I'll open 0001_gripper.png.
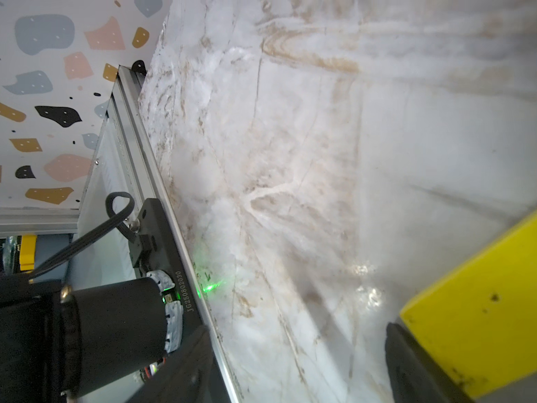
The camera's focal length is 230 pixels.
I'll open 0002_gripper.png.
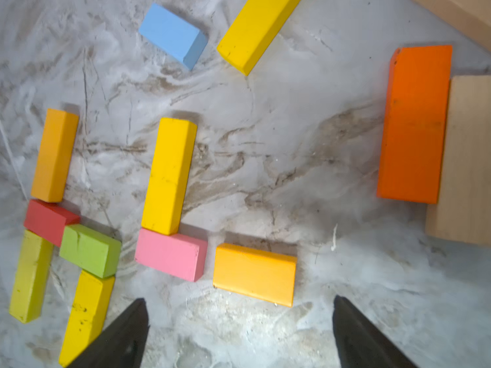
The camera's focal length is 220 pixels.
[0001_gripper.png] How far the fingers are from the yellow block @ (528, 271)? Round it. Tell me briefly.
Around 8 cm, I'd say.

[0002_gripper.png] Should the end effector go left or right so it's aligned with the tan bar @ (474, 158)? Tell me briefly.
Right, as far as I can tell.

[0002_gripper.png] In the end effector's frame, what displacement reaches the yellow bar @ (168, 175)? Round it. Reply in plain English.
Looks like 6 cm to the left, 1 cm up and 11 cm forward.

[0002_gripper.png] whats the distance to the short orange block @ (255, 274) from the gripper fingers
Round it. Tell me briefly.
6 cm in a straight line.

